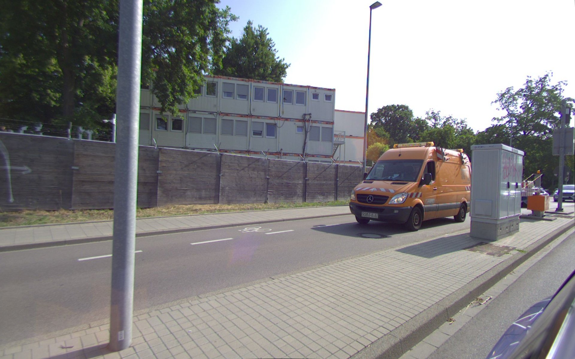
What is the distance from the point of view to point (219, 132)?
76.6ft

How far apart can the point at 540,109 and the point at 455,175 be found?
59178 mm

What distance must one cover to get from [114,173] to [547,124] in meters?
68.0

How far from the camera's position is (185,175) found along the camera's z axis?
1117 centimetres

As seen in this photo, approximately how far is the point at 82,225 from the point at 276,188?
26.6ft

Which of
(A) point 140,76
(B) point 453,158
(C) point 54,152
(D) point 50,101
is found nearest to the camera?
(A) point 140,76

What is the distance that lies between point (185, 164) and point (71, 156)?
3.51 meters

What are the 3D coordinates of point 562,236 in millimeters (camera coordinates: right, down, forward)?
(7432, 1542, 7929)

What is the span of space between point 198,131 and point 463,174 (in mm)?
18265

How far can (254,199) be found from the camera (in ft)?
43.5

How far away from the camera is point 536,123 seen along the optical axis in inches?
2077

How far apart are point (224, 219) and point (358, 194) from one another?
13.7 feet

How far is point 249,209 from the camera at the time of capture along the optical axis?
11.5 metres

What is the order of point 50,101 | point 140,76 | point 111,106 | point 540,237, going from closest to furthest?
point 140,76, point 540,237, point 50,101, point 111,106

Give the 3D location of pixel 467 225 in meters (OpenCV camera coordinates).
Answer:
(5.94, 1.54, 9.64)

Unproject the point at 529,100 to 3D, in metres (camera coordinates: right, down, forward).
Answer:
(49.65, -14.79, 60.01)

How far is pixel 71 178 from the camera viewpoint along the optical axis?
8.89 metres

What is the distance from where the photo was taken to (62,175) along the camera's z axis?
28.8ft

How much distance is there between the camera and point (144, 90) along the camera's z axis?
2.29 meters

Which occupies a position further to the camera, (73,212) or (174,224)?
(73,212)

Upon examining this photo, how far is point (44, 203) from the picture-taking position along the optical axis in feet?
27.9

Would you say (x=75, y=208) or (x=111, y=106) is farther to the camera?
(x=111, y=106)

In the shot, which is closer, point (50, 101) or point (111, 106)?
point (50, 101)
